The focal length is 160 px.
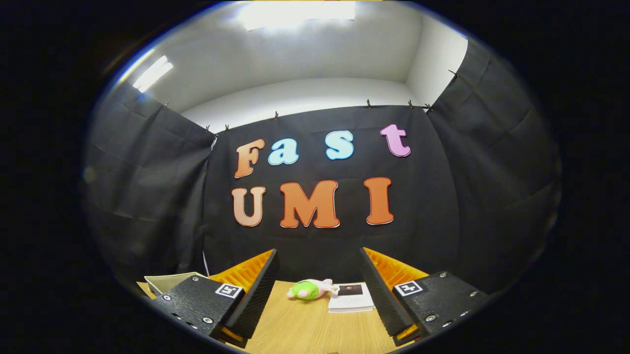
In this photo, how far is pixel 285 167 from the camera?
1055 millimetres

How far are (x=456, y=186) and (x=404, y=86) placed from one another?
2.330 metres

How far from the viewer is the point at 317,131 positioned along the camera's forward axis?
3.626ft

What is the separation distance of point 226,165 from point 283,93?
1.580 meters

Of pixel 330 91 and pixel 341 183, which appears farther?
pixel 330 91

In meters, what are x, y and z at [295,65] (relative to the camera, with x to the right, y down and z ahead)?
(-0.381, -2.080, 1.809)

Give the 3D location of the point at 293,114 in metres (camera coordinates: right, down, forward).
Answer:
(-0.225, -0.670, 1.232)

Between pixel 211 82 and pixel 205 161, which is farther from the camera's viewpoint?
pixel 211 82

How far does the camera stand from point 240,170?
1.135m

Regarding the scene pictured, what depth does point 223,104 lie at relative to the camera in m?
2.039

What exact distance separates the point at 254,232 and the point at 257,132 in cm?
92.2

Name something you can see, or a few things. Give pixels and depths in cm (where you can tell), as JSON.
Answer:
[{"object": "wooden worktop", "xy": [305, 329]}, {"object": "flat white booklet", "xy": [350, 297], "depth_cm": 45.3}]

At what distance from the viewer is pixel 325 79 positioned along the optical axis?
2098 mm

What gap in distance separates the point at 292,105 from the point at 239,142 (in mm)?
1013

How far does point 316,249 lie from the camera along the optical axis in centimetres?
83.5

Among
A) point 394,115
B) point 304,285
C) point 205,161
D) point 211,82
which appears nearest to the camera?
point 304,285

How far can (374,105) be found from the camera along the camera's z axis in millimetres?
1099

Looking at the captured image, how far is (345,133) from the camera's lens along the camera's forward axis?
41.25 inches
